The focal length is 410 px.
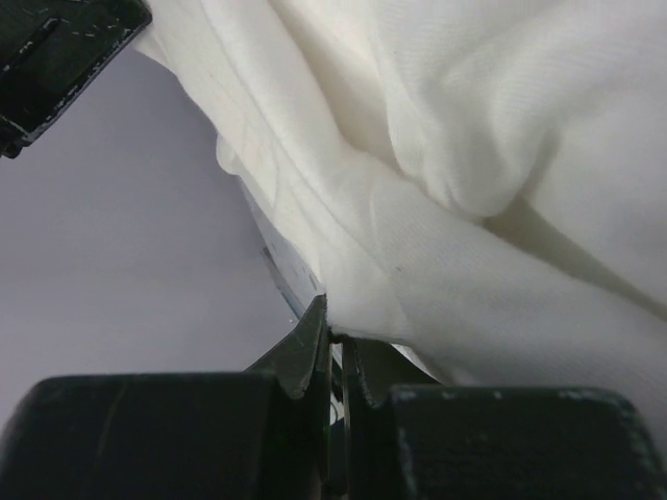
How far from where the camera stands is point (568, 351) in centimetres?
6.2

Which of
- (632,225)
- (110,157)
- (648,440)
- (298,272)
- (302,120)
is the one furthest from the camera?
(110,157)

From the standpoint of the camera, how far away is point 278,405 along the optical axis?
0.039m

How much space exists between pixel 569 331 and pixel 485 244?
0.019 metres

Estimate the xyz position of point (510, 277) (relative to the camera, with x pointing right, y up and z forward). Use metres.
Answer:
(0.028, -0.003, 0.067)

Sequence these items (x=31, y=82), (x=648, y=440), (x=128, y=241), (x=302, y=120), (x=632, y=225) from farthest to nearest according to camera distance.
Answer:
1. (x=128, y=241)
2. (x=31, y=82)
3. (x=302, y=120)
4. (x=632, y=225)
5. (x=648, y=440)

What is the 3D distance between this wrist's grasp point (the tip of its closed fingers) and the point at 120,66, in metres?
0.370

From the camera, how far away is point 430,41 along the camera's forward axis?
60 millimetres

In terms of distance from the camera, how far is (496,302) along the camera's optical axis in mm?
69

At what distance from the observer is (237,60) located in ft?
0.340

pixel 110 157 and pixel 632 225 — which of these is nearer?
pixel 632 225

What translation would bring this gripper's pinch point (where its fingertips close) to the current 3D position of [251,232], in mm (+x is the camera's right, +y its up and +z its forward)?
(-121, 50, 408)

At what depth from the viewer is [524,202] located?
67mm

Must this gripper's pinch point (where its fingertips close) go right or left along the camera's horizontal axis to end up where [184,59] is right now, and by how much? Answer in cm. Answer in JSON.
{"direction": "left", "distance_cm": 6.8}

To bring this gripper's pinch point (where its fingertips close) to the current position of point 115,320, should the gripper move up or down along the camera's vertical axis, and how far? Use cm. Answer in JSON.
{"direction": "down", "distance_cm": 6.5}

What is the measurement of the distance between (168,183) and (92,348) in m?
0.253

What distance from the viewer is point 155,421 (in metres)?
0.031

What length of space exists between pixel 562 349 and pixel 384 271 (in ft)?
0.119

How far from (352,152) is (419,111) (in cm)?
2.8

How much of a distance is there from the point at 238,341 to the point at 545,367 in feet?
2.096

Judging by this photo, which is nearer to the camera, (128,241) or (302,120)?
(302,120)

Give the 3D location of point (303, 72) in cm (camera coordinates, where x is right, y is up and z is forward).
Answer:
(-0.9, 4.4, 9.8)

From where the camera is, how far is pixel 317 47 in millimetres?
101

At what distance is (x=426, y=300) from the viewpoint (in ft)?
0.262

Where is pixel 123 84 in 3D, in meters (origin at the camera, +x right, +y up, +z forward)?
(-0.211, 0.166, 0.392)

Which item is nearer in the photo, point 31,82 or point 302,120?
point 302,120

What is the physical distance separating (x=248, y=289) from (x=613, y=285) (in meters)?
0.582
